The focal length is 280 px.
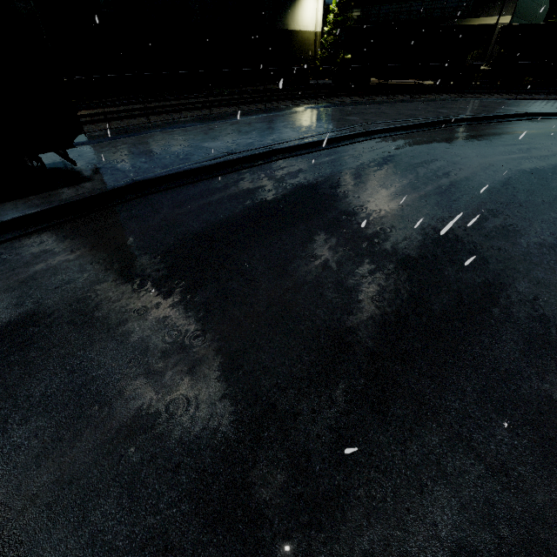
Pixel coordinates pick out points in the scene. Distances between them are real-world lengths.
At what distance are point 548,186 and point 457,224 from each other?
4.18 meters

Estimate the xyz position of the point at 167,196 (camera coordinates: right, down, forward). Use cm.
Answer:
(-300, -222, 752)

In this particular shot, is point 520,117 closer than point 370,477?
No

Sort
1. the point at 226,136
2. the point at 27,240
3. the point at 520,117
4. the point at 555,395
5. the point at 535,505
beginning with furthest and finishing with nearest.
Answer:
the point at 520,117, the point at 226,136, the point at 27,240, the point at 555,395, the point at 535,505

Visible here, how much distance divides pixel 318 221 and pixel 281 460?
15.9 ft

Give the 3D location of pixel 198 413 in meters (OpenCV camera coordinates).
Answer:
(-0.85, 1.44, 2.97)

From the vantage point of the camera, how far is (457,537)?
2.20 meters

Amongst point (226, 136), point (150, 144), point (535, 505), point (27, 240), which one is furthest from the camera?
point (226, 136)

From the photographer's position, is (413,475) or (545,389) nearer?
(413,475)

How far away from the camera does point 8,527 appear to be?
2268 millimetres

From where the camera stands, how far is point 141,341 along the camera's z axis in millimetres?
3727

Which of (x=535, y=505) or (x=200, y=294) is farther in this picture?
(x=200, y=294)

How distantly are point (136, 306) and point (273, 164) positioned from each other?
279 inches

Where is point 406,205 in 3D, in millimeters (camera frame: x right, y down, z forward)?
(3155, -1798, 6891)

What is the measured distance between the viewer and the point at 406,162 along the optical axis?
9.57m

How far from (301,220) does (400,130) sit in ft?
33.4

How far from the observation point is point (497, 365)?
3385mm

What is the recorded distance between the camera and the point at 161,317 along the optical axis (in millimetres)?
4066

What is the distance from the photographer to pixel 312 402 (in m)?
3.06

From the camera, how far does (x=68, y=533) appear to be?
2238mm

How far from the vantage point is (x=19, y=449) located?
8.91 feet

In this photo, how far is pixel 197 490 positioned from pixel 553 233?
25.4 ft

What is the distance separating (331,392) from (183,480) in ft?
5.48
